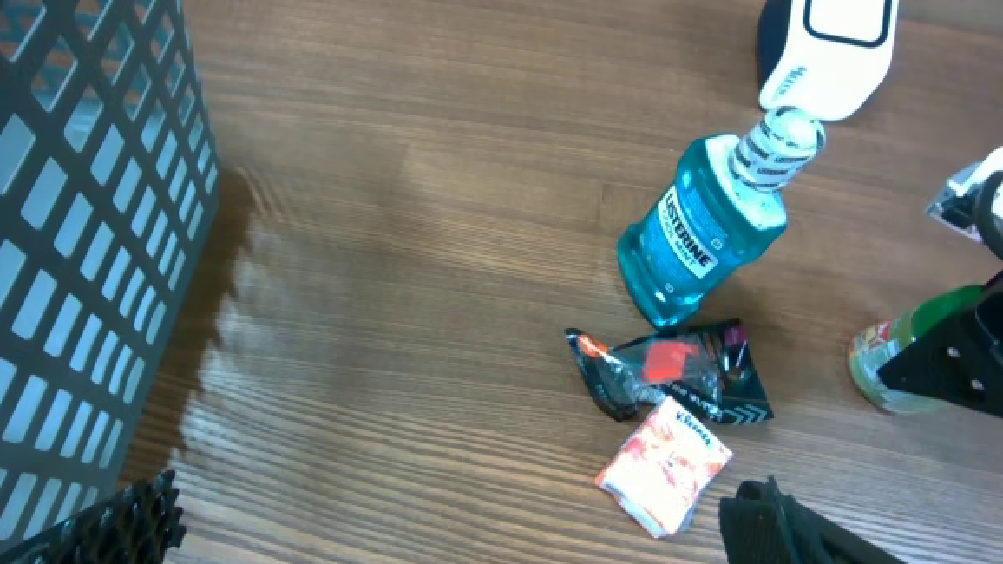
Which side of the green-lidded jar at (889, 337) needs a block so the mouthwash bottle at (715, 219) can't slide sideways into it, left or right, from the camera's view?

left

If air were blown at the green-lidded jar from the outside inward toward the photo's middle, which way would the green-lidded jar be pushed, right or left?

left

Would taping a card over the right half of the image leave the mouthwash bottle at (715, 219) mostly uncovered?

no

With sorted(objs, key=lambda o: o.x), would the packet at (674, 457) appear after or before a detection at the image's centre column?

after

